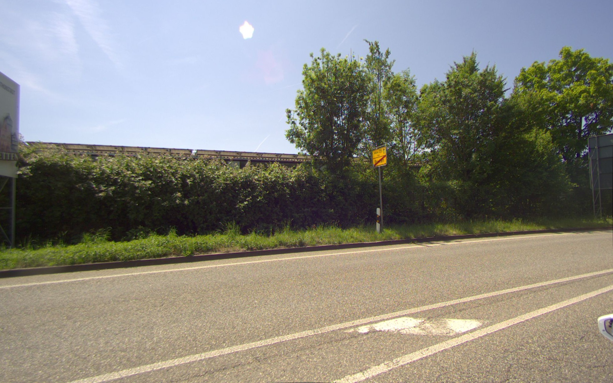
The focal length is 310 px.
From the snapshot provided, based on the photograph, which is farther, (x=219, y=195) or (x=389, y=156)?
(x=389, y=156)

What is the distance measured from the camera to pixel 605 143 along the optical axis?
836 inches

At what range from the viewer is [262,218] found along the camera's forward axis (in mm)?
11305

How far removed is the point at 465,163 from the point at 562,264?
38.2 ft

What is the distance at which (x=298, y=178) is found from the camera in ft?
39.0

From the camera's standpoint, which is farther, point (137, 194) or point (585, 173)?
point (585, 173)

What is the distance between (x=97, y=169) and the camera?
9.33 m

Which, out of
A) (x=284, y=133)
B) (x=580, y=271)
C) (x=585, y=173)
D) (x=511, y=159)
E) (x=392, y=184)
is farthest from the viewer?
(x=585, y=173)

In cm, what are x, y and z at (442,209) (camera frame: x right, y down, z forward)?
(722, 82, 1707)

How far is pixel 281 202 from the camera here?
11.9 metres

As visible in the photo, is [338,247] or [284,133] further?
[284,133]

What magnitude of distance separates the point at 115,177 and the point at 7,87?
3.07 m

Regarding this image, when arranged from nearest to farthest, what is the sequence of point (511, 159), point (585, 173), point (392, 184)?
point (392, 184), point (511, 159), point (585, 173)

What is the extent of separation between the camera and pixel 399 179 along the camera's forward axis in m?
15.2

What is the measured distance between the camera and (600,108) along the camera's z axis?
22267mm

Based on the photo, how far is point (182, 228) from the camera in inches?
406

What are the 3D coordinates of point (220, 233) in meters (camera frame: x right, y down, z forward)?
(-2.85, 1.22, 10.14)

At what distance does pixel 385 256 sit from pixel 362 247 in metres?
1.26

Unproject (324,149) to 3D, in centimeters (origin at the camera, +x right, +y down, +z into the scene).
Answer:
(66, -179, 1332)

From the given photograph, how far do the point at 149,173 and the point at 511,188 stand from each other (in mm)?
20269

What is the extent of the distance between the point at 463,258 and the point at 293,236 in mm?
4377

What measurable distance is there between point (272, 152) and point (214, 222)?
1695 centimetres

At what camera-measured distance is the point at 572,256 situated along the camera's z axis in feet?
25.7
